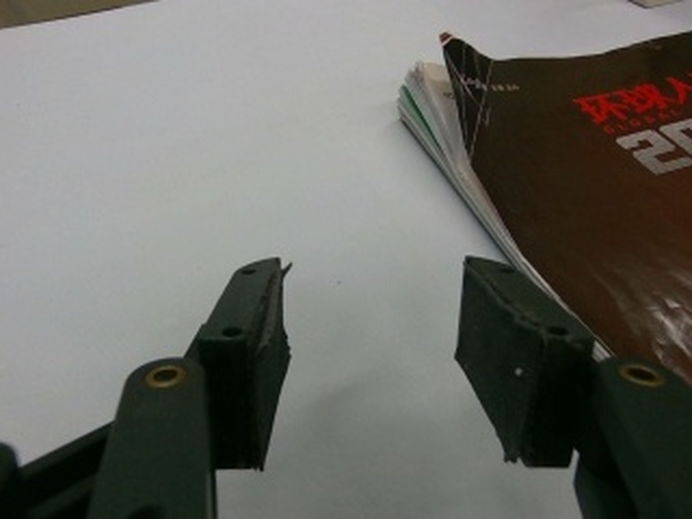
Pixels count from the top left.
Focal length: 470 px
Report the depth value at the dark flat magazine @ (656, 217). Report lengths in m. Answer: 0.16
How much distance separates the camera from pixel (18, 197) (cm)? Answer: 19
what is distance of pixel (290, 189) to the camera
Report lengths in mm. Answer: 184
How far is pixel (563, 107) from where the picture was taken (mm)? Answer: 198
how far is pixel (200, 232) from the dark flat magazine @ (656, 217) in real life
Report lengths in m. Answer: 0.16
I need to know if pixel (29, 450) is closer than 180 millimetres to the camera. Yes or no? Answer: yes
